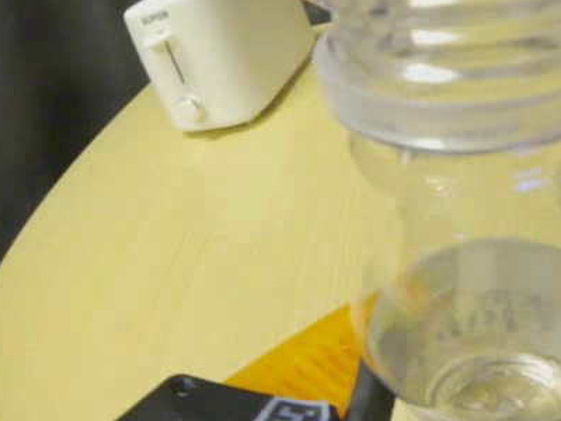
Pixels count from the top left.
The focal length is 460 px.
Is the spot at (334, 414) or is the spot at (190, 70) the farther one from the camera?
Between the spot at (190, 70) and the spot at (334, 414), the one that lies farther from the camera is the spot at (190, 70).
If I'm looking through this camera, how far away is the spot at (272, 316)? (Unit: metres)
From the lens, the spot at (272, 316) is about 0.279 metres away.
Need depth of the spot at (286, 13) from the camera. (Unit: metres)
Along the camera's viewing axis, the spot at (286, 13) is 0.460 metres out.
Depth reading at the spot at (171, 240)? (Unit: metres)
Measured from the camera, the spot at (171, 240) is 0.371 metres away.
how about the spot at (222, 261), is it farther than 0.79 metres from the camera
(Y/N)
N
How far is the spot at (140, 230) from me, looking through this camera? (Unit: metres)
The distance from the camera to the spot at (140, 230) is 0.400 metres.
